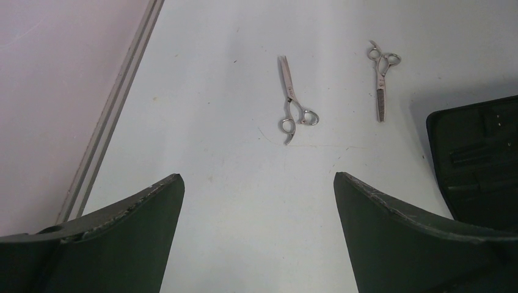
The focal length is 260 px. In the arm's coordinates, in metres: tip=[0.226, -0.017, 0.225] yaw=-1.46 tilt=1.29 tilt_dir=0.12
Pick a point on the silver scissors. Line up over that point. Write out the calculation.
Silver scissors: pixel (391, 59)
Where the gripper would land: (267, 229)
Gap right in the picture ≈ 0.221 m
Gap up in the picture ≈ 0.282 m
Picture right, in the arm's axes = (cos(yaw), sin(yaw)) = (cos(-1.46), sin(-1.46)) = (0.111, -0.994)
Picture up, in the arm's axes = (-sin(yaw), cos(yaw)) = (0.994, 0.111)
Move = gap right · picture right + gap up · picture up = 0.221 · (0.111, -0.994) + 0.282 · (0.994, 0.111) = (0.305, -0.188) m
Target = tip + move = (0.226, -0.017) + (0.305, -0.188) = (0.531, -0.205) m
Distance to move = √(0.305² + (-0.188)²) = 0.358 m
Already lined up (within 0.02 m)? 0.358 ≥ 0.02, so no
